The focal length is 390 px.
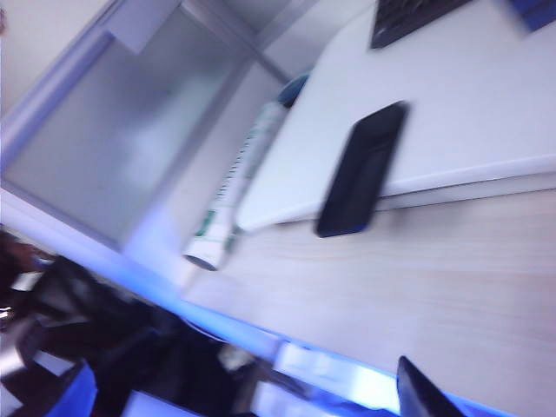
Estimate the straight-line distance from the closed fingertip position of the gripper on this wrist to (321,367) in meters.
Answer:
0.351

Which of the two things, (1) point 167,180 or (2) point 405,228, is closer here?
(2) point 405,228

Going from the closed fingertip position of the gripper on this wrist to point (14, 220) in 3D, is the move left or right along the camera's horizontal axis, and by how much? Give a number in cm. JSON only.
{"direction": "left", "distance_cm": 46.5}

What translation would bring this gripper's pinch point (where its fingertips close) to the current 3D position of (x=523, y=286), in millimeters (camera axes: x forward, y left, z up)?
(187, -180, -19)

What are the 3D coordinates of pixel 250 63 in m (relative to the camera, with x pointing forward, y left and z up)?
(0.961, 0.078, 0.348)

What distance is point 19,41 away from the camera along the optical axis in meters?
0.783

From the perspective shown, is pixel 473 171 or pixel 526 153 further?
pixel 473 171

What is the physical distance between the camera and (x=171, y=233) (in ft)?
2.712

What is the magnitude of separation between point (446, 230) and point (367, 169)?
0.098m

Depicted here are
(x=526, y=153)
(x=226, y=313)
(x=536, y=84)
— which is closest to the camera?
(x=526, y=153)

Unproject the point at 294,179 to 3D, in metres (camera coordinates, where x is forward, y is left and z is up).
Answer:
(0.574, -0.016, 0.041)

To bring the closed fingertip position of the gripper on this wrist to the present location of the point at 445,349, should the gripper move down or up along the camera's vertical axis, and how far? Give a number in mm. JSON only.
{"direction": "down", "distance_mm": 72}

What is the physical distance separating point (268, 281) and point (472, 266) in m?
0.327

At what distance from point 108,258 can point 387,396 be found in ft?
1.996

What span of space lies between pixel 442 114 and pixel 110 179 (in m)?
0.658

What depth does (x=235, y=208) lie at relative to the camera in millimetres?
761

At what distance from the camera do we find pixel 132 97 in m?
0.834

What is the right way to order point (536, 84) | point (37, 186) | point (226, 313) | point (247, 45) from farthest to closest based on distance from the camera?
1. point (247, 45)
2. point (37, 186)
3. point (226, 313)
4. point (536, 84)

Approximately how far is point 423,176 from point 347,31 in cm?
52.3

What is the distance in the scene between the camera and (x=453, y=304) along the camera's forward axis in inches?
12.56

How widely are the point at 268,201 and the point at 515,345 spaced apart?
39.8cm

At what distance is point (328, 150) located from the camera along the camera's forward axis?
536 mm

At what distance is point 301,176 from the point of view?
22.05 inches

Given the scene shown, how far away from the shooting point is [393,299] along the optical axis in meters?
0.373

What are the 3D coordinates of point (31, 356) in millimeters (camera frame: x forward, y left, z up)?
(368, 234, -139)

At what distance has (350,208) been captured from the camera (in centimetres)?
39.5

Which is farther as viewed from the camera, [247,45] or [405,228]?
[247,45]
